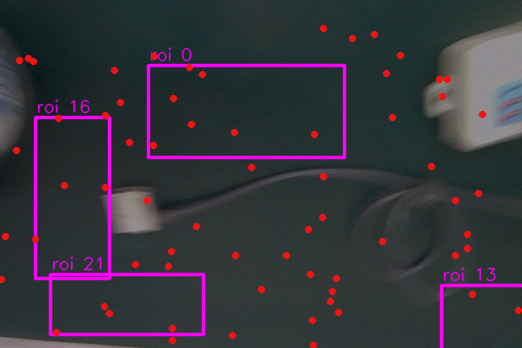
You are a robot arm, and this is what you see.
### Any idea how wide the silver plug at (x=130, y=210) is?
5.5 cm

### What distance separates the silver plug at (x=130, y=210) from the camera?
29.7 cm

